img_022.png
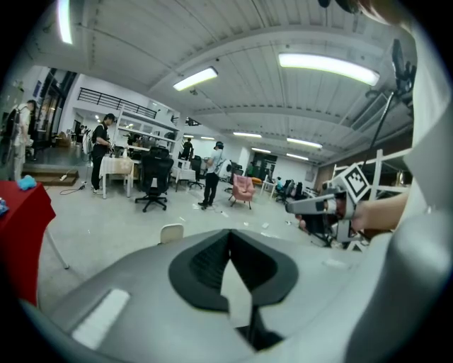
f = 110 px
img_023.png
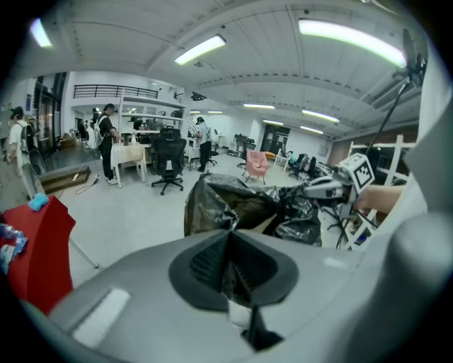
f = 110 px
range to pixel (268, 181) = 3.45 m.
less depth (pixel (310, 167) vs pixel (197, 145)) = Pixel (197, 145).
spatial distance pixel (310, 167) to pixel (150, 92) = 11.14 m.
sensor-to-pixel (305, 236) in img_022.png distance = 1.99 m.
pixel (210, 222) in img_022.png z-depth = 1.91 m.
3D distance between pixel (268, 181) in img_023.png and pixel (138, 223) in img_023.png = 3.50 m.
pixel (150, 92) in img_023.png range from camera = 5.50 m.
